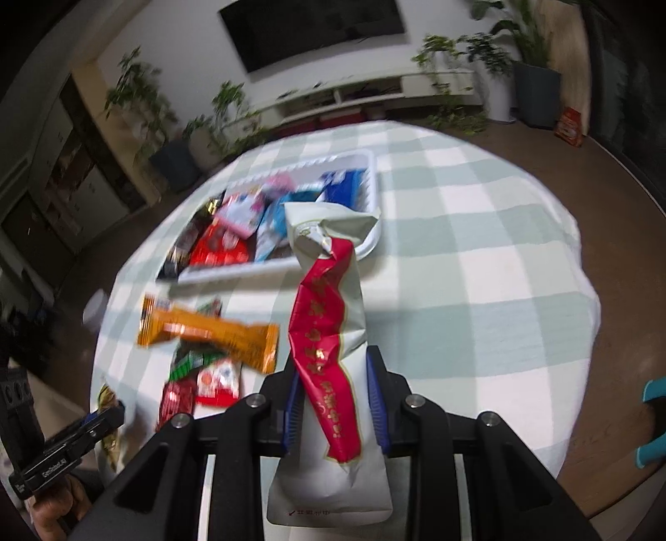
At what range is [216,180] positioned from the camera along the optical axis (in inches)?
18.66

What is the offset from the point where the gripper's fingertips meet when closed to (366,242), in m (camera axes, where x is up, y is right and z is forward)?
(0.071, 0.023, 0.060)

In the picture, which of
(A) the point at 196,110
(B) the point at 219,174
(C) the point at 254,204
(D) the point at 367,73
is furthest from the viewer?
(A) the point at 196,110

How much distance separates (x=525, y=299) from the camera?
0.147 metres

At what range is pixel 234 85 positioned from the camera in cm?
156.9

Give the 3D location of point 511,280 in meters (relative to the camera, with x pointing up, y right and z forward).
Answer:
(0.007, 0.134, 0.160)

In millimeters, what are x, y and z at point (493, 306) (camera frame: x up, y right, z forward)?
(-12, 112, 155)

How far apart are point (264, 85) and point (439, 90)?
1416mm

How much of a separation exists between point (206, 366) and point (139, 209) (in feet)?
11.289

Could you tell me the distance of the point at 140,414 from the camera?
0.185 meters

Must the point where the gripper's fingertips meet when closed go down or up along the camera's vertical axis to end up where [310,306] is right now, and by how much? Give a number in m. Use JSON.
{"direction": "up", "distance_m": 0.029}

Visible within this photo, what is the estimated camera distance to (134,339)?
25.6 centimetres

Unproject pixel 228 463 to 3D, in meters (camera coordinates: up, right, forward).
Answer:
(-0.043, -0.026, 0.048)

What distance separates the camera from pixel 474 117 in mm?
1310

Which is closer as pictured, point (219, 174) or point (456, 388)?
point (456, 388)

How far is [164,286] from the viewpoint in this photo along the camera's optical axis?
0.301 meters

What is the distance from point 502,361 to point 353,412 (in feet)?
0.360

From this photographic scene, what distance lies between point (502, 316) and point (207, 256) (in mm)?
279

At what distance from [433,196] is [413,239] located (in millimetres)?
70

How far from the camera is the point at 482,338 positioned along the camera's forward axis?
0.146 meters

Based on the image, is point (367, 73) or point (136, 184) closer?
point (367, 73)

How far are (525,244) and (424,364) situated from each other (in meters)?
0.139

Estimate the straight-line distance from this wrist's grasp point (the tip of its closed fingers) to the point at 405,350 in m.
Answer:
0.057

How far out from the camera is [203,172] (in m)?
2.042

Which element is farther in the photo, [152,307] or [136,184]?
[136,184]

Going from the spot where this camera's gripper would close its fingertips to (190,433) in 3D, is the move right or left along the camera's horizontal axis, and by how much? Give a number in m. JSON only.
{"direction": "left", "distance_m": 0.043}

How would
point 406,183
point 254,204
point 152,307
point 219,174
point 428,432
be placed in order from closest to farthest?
point 428,432
point 152,307
point 254,204
point 406,183
point 219,174
